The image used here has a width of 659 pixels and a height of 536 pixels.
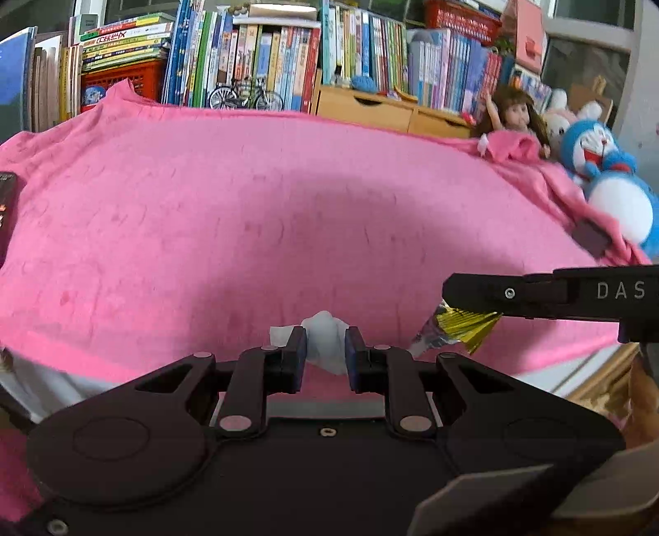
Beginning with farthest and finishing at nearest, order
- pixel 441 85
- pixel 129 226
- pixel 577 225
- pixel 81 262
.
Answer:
pixel 441 85
pixel 577 225
pixel 129 226
pixel 81 262

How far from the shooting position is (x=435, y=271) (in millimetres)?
261

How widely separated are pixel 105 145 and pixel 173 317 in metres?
0.403

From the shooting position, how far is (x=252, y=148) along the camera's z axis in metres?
0.429

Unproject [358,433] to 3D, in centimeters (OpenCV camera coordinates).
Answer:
(0.7, 3.6, 5.8)

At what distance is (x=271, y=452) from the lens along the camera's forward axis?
0.051 meters

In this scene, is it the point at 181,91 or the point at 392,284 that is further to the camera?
the point at 181,91

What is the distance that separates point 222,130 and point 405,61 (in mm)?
509

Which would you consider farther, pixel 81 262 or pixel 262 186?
pixel 262 186

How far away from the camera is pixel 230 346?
17.9 centimetres

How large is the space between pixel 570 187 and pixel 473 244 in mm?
349

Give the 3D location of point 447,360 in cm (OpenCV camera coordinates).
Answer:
(3.9, 3.2, 9.1)

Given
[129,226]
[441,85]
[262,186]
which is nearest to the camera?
[129,226]

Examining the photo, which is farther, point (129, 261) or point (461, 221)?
point (461, 221)

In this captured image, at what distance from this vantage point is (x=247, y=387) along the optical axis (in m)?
0.075

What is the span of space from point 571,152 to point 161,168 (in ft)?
2.500

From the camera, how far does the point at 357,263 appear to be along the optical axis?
252 mm

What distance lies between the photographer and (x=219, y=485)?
40 mm

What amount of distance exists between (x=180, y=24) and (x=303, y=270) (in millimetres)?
658

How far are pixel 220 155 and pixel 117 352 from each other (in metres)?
0.315

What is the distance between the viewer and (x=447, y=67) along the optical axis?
638 mm

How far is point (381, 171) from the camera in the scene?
44.2 centimetres

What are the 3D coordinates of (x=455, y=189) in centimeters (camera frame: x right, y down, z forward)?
(20.3, -11.2, 45.0)
